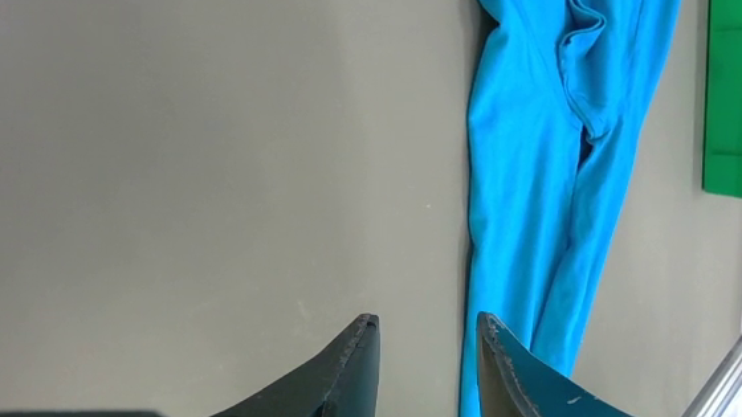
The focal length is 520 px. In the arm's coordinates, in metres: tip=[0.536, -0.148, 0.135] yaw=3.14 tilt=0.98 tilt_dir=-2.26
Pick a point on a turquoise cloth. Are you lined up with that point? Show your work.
Turquoise cloth: pixel (584, 9)
Spot straight below the gripper: (258, 272)
Offset right in the picture ≈ 0.221 m
Offset up in the picture ≈ 0.144 m
Picture right, in the arm's axes = (cos(yaw), sin(yaw)) = (cos(3.14), sin(3.14)) = (-1.000, 0.002)
Picture up, in the arm's axes = (-sin(yaw), cos(yaw)) = (-0.002, -1.000)
Move = offset right × picture right + offset up × picture up = 0.221 × (-1.000, 0.002) + 0.144 × (-0.002, -1.000) = (-0.221, -0.144) m
New position = tip + move = (0.536, -0.148) + (-0.221, -0.144) = (0.315, -0.292) m
Length of the move = √((-0.221)² + (-0.144)²) = 0.264 m
Lined up (within 0.02 m)? 0.264 ≥ 0.02, so no
